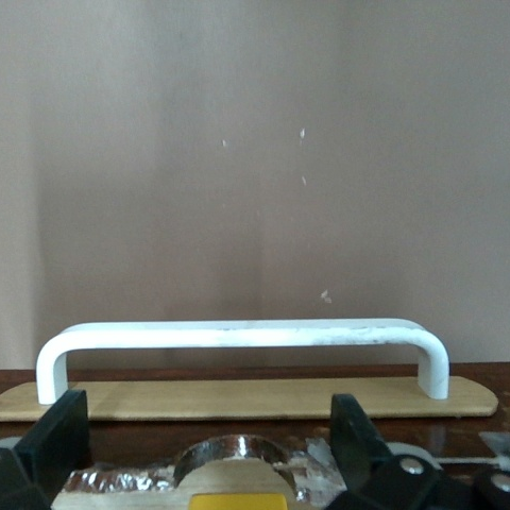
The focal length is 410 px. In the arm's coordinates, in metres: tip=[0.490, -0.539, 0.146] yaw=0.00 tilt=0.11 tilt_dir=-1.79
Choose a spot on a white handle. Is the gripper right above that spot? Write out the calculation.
White handle: pixel (242, 336)
Going straight down, the gripper lands at: (226, 300)
Gap right in the picture ≈ 0.013 m
Gap up in the picture ≈ 0.017 m (measured parallel to the ground, though from here the point appears below the landing spot)
Picture right, in the arm's axes = (cos(yaw), sin(yaw)) = (cos(0.00), sin(0.00)) = (1.000, 0.000)
Picture up, in the arm's axes = (-sin(yaw), cos(yaw)) = (0.000, 1.000)
Move = gap right * picture right + gap up * picture up = 0.013 * (1.000, 0.000) + 0.017 * (0.000, 1.000) = (0.013, 0.017) m
Target = tip + move = (0.490, -0.539) + (0.013, 0.017) = (0.503, -0.522) m
Length of the move = sqrt(0.013^2 + 0.017^2) = 0.021 m
Lined up (within 0.02 m)? 0.021 >= 0.02, so no
